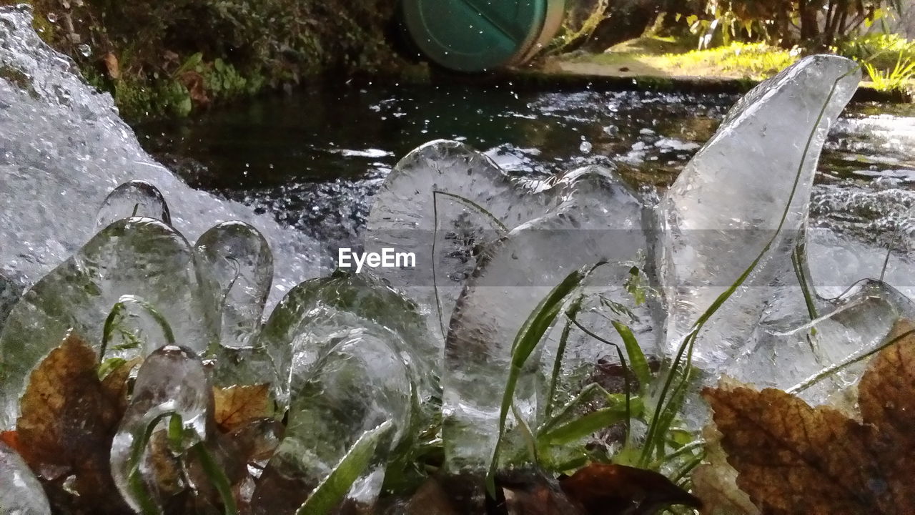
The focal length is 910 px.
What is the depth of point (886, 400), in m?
0.319
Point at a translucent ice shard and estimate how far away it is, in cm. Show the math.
Location: (747, 204)
Edges: (675, 346), (818, 55)
Apparent span = sqrt((818 - 675)**2 + (346 - 55)**2) = 324 px
Actual span ~ 12.9 cm
Distance = focal length * actual span / apparent span = 910 * 12.9 / 324 = 36.2 cm
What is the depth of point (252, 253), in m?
0.457
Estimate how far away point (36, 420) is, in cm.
34.2
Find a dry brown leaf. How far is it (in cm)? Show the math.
Location: (71, 424)
Edges: (54, 349), (100, 512)
Apparent span = sqrt((100 - 54)**2 + (512 - 349)**2) = 169 px
Actual span ~ 6.4 cm
Distance = focal length * actual span / apparent span = 910 * 6.4 / 169 = 34.5 cm
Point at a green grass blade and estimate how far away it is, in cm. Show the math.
Location: (716, 303)
Edges: (640, 463), (853, 70)
Apparent span = sqrt((853 - 640)**2 + (463 - 70)**2) = 447 px
Actual span ~ 17.4 cm
Distance = focal length * actual span / apparent span = 910 * 17.4 / 447 = 35.4 cm
